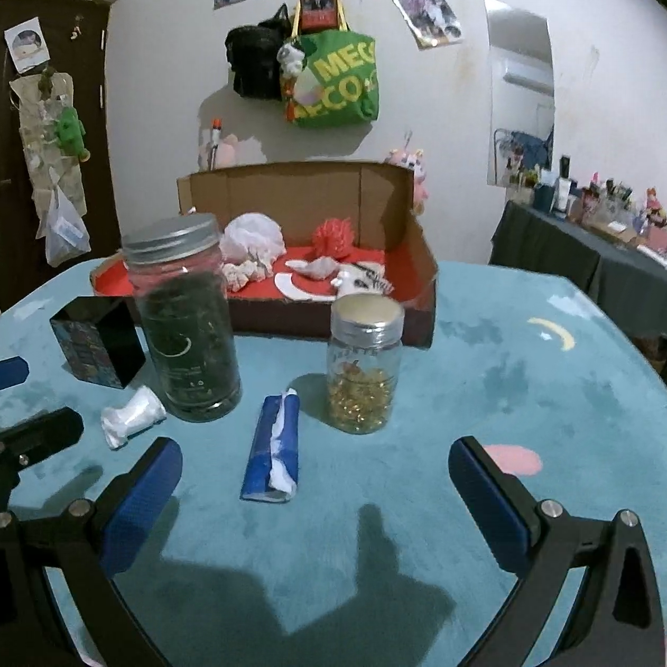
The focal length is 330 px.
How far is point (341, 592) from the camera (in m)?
0.116
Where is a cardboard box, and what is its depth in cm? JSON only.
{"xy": [300, 195], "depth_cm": 45.6}
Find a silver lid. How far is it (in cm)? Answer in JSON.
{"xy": [364, 320], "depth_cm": 16.3}
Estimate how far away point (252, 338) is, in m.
0.292
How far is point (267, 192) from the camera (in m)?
0.460
